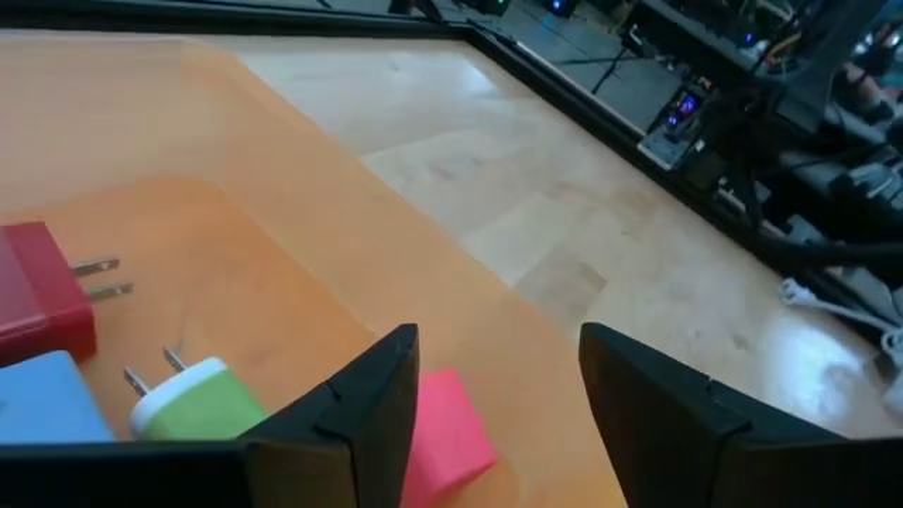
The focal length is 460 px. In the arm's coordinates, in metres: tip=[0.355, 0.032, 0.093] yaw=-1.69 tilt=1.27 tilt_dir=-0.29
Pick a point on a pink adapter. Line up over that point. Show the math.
Pink adapter: at (445, 429)
Spot straight below the gripper: (353, 497)
Gap right in the image ≈ 0.019 m
Gap up in the image ≈ 0.013 m
Image right, in the arm's axes = (cos(yaw), sin(yaw)) = (cos(-1.69), sin(-1.69)) = (-0.119, -0.993)
Image up, in the arm's axes = (-sin(yaw), cos(yaw)) = (0.993, -0.119)
Move = gap right * image right + gap up * image up = 0.019 * (-0.119, -0.993) + 0.013 * (0.993, -0.119) = (0.011, -0.020) m
Target = tip + move = (0.355, 0.032) + (0.011, -0.020) = (0.366, 0.012) m
Length of the move = sqrt(0.011^2 + (-0.020)^2) = 0.023 m
Already lined up (within 0.02 m)? 0.023 >= 0.02, so no
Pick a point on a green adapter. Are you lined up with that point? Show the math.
Green adapter: at (199, 402)
Spot straight below the gripper: (353, 497)
Gap right in the image ≈ -0.060 m
Gap up in the image ≈ 0.005 m
Image right, in the arm's axes = (cos(yaw), sin(yaw)) = (cos(-1.69), sin(-1.69)) = (-0.119, -0.993)
Image up, in the arm's axes = (-sin(yaw), cos(yaw)) = (0.993, -0.119)
Move = gap right * image right + gap up * image up = -0.060 * (-0.119, -0.993) + 0.005 * (0.993, -0.119) = (0.012, 0.059) m
Target = tip + move = (0.355, 0.032) + (0.012, 0.059) = (0.367, 0.091) m
Length of the move = sqrt(0.012^2 + 0.059^2) = 0.060 m
Lined up (within 0.02 m)? 0.060 >= 0.02, so no
